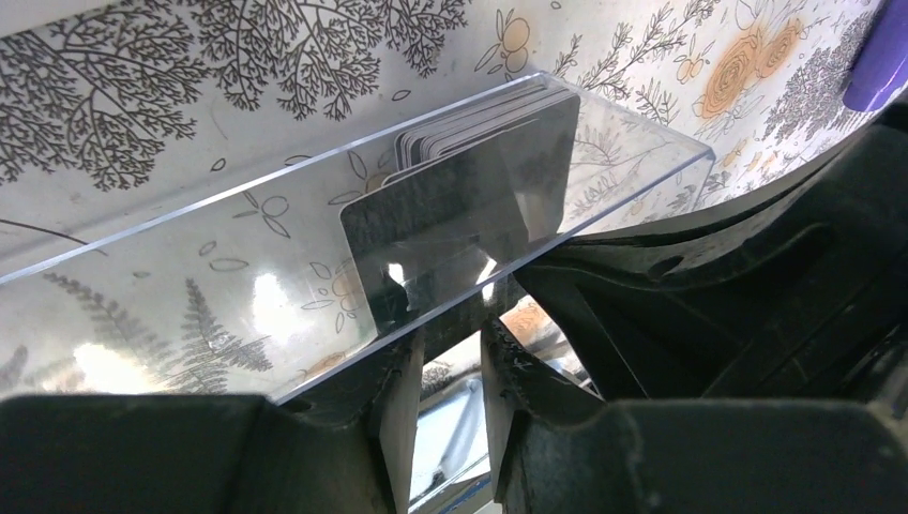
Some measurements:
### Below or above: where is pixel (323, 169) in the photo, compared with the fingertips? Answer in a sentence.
In the photo, pixel (323, 169) is above the fingertips.

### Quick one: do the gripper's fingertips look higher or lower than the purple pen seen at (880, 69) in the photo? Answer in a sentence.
In the photo, the gripper's fingertips appear lower than the purple pen seen at (880, 69).

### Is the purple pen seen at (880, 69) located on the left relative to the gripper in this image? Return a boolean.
false

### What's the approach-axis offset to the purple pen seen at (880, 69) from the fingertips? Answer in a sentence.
For the fingertips to be even with the purple pen seen at (880, 69), the arm must advance 21.3 centimeters.

